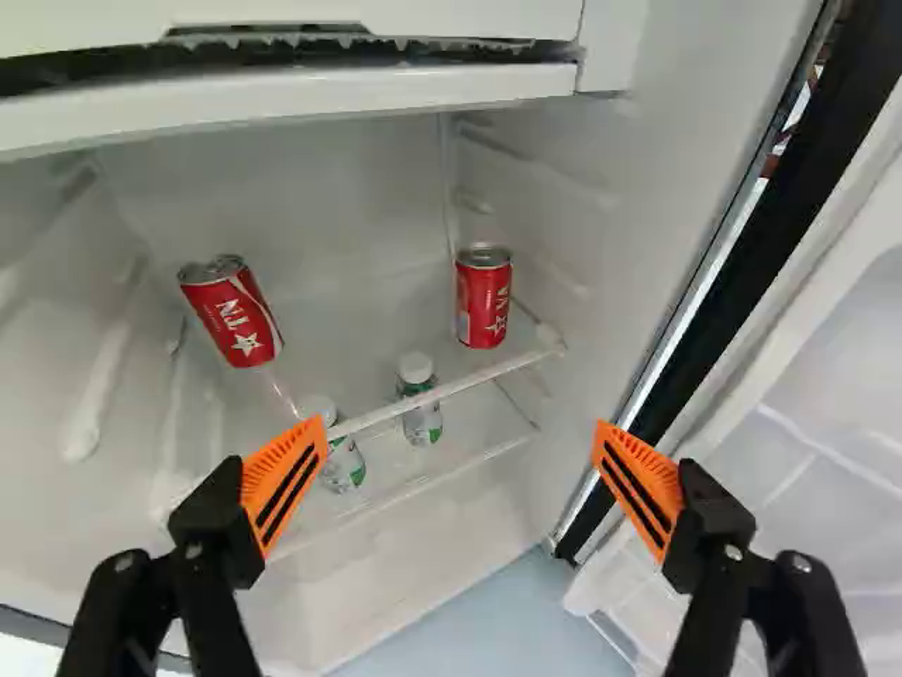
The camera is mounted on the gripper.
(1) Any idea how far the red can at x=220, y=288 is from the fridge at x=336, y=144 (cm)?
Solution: The distance is about 23.3 centimetres.
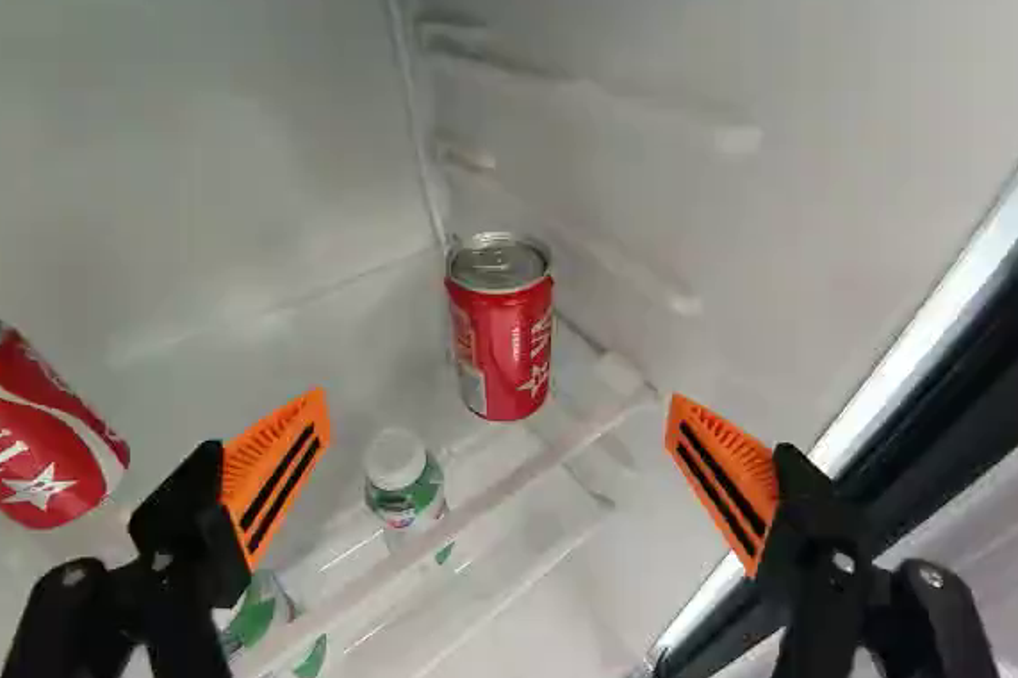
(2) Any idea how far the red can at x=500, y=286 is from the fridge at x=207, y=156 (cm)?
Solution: The distance is about 25.8 centimetres.
